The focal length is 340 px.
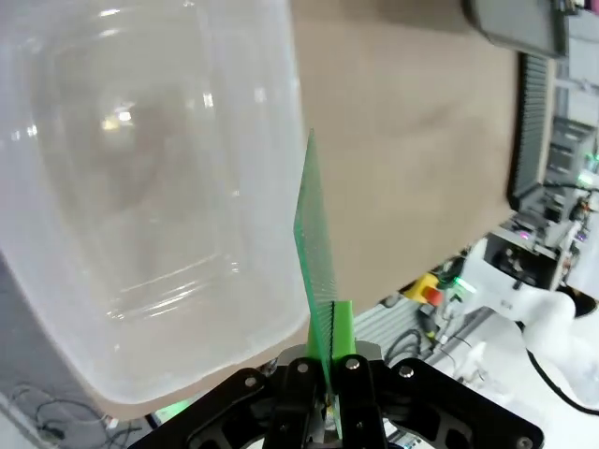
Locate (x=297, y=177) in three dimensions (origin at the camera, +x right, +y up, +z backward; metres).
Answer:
(-0.002, 0.039, -0.249)

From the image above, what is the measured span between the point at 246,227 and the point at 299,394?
27.2 cm

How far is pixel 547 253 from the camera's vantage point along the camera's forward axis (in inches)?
87.60

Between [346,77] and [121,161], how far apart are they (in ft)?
0.841

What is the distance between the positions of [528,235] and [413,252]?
8.279 ft

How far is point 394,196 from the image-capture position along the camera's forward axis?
18.89 inches

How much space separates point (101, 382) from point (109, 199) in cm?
15.7

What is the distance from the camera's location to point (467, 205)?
617 millimetres

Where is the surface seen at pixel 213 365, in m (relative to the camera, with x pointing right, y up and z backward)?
(-0.075, -0.119, -0.274)

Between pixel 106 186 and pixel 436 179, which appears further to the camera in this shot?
pixel 436 179

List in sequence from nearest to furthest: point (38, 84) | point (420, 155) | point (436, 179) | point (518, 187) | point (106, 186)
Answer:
point (38, 84) → point (106, 186) → point (420, 155) → point (436, 179) → point (518, 187)

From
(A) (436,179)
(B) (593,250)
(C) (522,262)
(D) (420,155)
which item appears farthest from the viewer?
(C) (522,262)

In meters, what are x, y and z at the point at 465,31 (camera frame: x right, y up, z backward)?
(0.269, 0.323, -0.440)

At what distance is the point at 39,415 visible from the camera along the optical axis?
1185 mm

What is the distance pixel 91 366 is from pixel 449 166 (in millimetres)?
570

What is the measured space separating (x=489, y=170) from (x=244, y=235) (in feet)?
1.777

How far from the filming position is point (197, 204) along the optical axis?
0.319 m

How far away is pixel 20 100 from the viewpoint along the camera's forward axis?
7.45 inches

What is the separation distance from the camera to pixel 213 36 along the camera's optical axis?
0.259m

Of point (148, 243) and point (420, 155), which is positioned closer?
point (148, 243)

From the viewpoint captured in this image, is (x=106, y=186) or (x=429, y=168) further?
(x=429, y=168)

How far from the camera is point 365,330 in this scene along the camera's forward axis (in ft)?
2.711

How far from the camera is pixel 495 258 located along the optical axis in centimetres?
279.2
